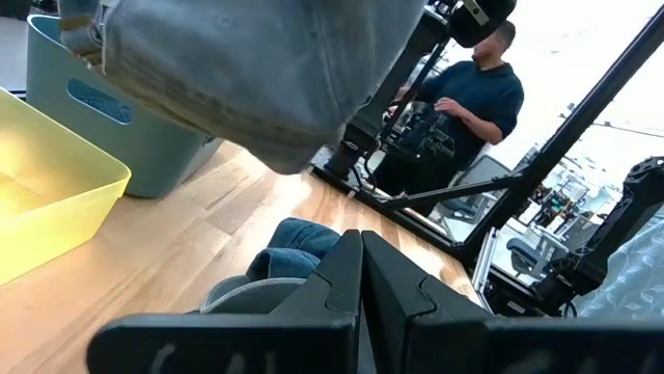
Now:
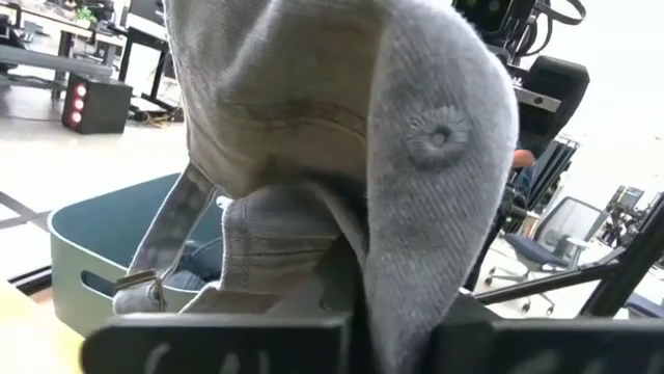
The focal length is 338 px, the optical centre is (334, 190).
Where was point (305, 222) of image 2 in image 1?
out of view
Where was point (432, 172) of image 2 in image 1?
out of view
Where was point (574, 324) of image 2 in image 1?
on the gripper
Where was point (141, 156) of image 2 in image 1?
hidden
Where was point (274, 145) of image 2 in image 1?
out of view
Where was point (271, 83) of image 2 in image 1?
out of view
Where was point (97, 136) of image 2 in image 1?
out of view
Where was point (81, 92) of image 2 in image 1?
out of view
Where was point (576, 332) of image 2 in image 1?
on the gripper
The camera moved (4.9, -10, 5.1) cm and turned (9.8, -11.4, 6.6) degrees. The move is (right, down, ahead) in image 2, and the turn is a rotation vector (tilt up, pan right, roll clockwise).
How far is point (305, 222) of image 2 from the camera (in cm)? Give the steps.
In image 1: out of view, so can't triangulate
Estimated depth ≈ 11.1 cm
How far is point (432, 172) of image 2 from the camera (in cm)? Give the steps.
In image 1: out of view, so can't triangulate
Estimated depth ≈ 6.3 cm
